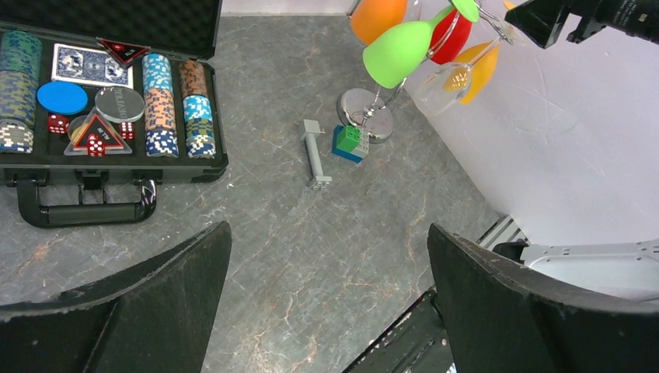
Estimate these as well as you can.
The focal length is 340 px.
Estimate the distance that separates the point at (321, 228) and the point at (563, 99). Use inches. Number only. 23.1
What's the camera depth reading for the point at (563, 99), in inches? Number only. 27.9
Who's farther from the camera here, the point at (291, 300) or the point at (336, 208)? point at (336, 208)
